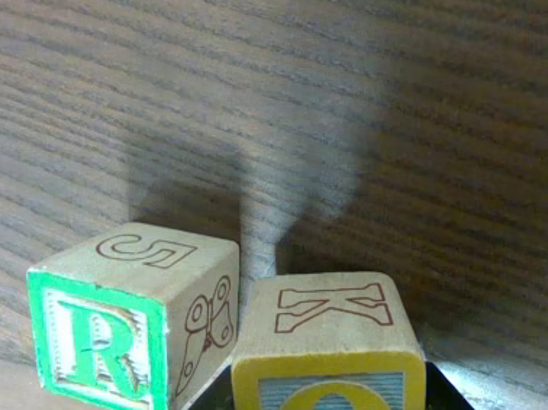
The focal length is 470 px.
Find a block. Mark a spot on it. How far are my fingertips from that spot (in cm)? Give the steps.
Where the fingertips would meet: pixel (317, 394), depth ≈ 9.5 cm
Block: pixel (134, 294), depth ≈ 8.2 cm
Forward = object depth - fingertip depth = 8.2 - 9.5 = -1.3 cm
Right of the fingertips ≈ -3.2 cm
Down from the fingertips ≈ -2.2 cm
Distance = √(forward² + right² + down²) = √((-1.3)² + (-3.2)² + (-2.2)²) = 4.1 cm
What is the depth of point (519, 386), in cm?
10.0
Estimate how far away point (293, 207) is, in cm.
10.1
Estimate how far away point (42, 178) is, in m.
0.12
